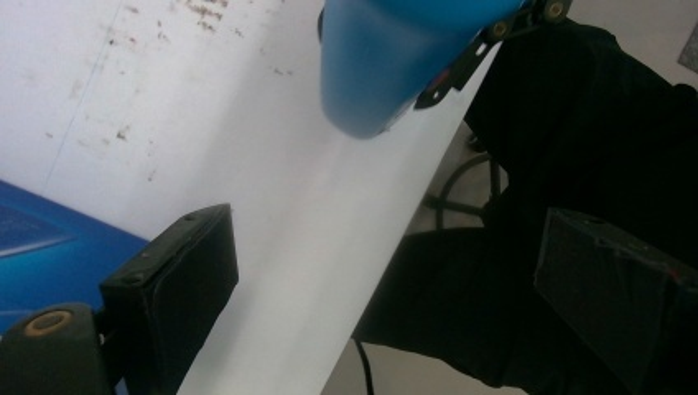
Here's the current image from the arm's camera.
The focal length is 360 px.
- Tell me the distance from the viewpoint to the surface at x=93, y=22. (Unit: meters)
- The camera is 0.290 meters from the surface at x=93, y=22.
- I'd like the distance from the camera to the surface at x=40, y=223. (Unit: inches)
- Estimated at 10.1 inches.
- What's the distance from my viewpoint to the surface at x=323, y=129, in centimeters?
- It's about 31.3 centimeters away.
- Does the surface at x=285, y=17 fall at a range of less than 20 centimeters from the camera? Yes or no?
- No.
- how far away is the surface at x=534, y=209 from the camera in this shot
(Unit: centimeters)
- It's roughly 43.1 centimeters from the lens.
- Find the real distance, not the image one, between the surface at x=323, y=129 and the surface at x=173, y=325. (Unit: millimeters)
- About 258 millimeters.
